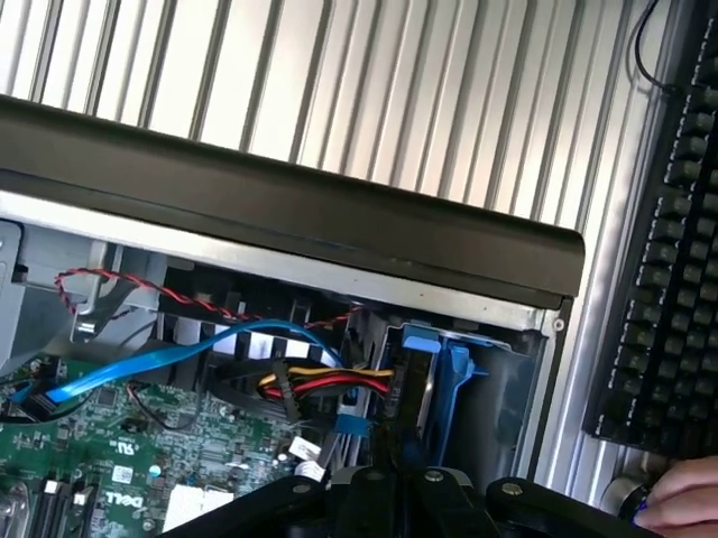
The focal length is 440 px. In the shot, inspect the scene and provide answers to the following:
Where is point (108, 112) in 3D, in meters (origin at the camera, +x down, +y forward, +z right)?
(-0.125, 0.337, -0.192)

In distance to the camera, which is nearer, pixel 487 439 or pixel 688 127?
pixel 487 439

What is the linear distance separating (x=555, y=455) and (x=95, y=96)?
0.471 meters

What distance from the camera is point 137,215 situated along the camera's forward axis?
17.4 cm

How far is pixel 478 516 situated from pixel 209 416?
281mm

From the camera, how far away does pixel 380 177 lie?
1.160 ft

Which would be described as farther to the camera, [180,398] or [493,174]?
[493,174]

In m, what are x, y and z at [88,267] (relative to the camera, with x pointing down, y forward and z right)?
(-0.003, 0.179, -0.110)

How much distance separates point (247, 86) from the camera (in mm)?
345

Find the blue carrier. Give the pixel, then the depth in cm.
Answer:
(451, 371), 22.5 cm

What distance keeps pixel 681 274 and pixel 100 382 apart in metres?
0.400

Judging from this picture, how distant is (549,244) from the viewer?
0.189m

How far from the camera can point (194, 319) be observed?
0.244 meters

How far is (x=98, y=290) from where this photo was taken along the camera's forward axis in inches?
7.08

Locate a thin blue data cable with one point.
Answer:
[168,356]

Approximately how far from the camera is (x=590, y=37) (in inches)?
14.38

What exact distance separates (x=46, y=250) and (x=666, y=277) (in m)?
0.418

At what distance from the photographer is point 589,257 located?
369 mm

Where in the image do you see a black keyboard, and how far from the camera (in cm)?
(662,257), 33.6 cm

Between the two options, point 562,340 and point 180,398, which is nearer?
point 562,340
